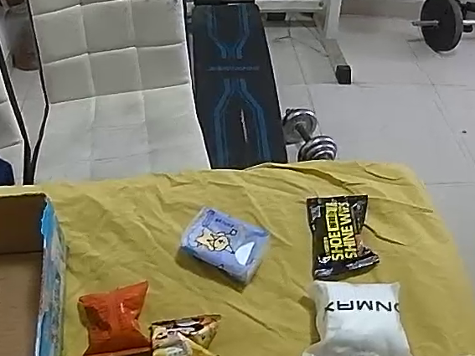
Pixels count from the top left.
If the black pack located at (x=339, y=235) marks the destination, how far should the light-blue pack located at (x=224, y=244) travel left/right, up/down and forward/back as the camera sees it? Give it in meters. Answer: right 0.147; up 0.009; forward 0.022
In the wrist camera image, does the white pouch need to be moved right or left to be at the light-blue pack located at (x=224, y=244)? Answer: left
Compared to the black pack located at (x=339, y=235), is the white pouch down or up on screen? Answer: down
Compared with 0.08 m, is the light-blue pack located at (x=224, y=244) narrower? Answer: no
